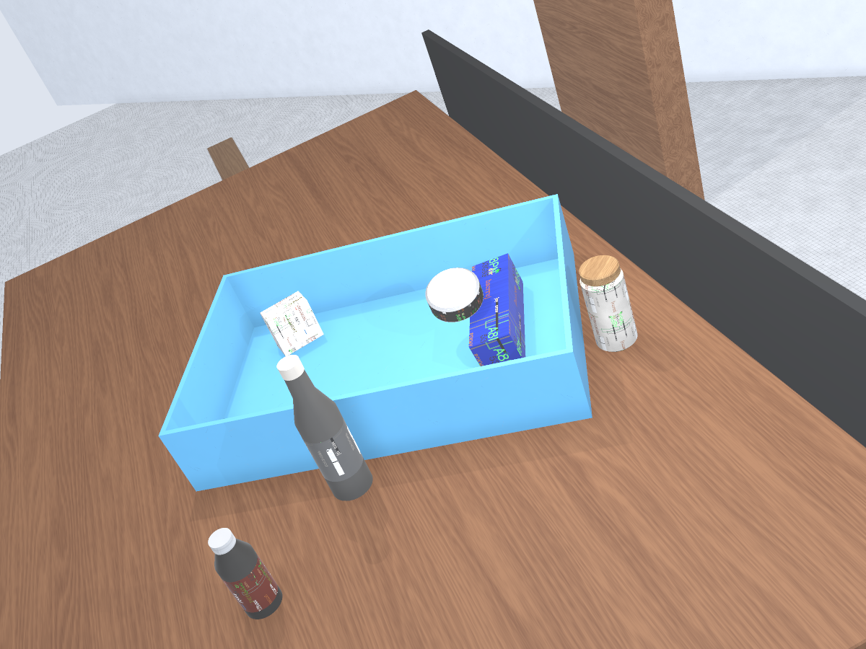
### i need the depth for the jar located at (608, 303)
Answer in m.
~1.29 m

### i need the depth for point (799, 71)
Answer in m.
~3.22 m

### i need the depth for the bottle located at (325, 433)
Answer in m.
~1.21 m

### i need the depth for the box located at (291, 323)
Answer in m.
~1.58 m

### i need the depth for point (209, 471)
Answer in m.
~1.37 m

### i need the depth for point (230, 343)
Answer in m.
~1.60 m

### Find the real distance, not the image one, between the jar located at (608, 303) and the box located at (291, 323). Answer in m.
~0.56 m

